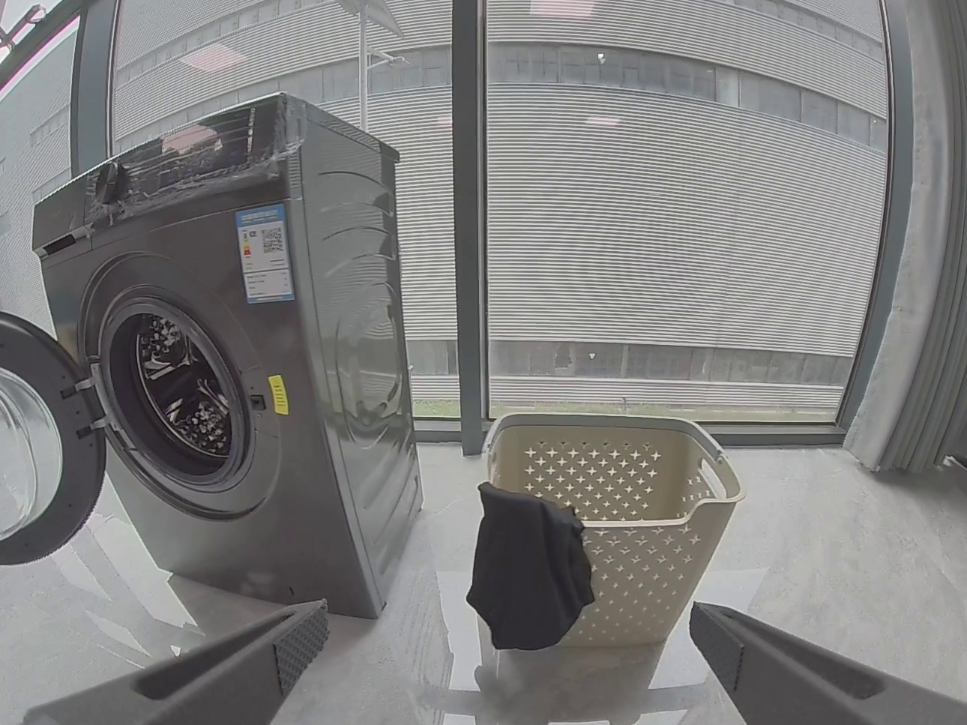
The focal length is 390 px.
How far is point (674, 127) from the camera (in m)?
0.920
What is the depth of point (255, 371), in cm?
46.0
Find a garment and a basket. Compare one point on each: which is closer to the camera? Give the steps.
Garment: at (530, 589), depth: about 47.9 cm
Basket: at (650, 485), depth: about 73.8 cm
Depths: 47.9 < 73.8
Closer to the camera: garment
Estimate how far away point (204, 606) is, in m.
0.661
